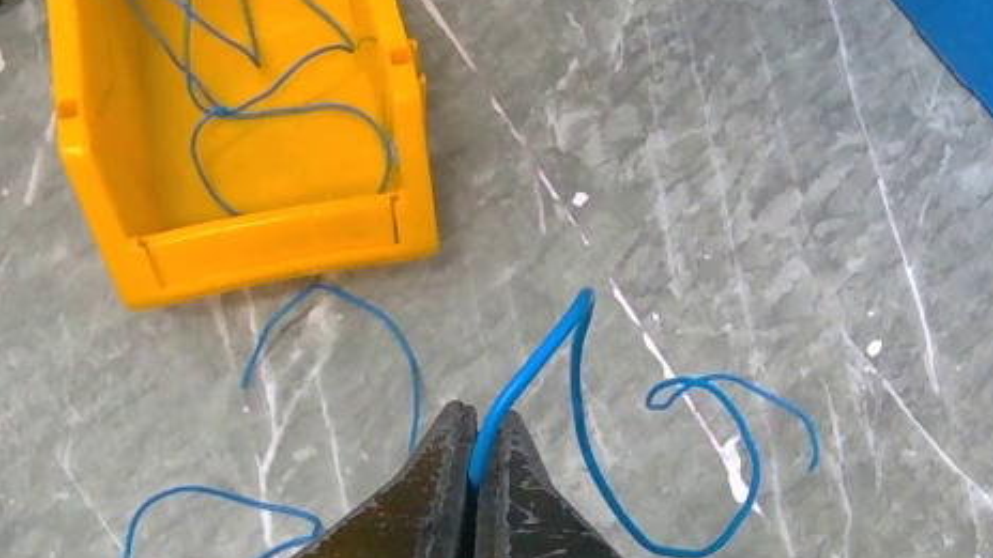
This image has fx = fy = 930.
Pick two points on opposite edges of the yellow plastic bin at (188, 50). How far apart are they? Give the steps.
Real size ≈ 12.0 cm
Opposite edges: (51, 65), (402, 29)
Size in pixels = sqrt((402 - 51)^2 + (65 - 29)^2) = 353 px
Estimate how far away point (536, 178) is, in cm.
40.4
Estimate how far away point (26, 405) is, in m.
0.356
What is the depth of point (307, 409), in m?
0.367
